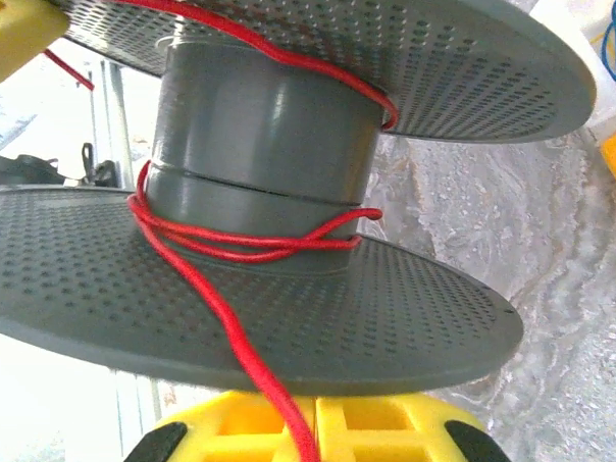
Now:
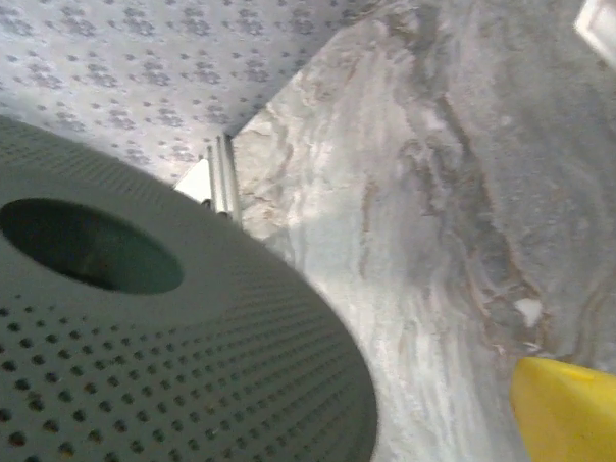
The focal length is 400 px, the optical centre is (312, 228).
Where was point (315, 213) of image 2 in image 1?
hidden
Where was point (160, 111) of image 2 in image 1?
hidden
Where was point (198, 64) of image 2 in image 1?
out of view
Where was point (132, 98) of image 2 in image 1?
out of view
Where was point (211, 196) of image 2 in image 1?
[92, 137]
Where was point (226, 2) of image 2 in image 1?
out of view
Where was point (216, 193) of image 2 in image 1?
[99, 134]
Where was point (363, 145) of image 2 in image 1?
hidden
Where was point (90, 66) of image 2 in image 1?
out of view
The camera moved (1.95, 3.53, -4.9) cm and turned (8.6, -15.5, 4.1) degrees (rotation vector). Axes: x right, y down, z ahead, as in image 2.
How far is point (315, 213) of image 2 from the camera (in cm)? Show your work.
Match in image 1: hidden, so can't triangulate
Depth ≈ 51.2 cm
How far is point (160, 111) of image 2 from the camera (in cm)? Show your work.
Match in image 1: hidden, so can't triangulate
Depth ≈ 73.8 cm
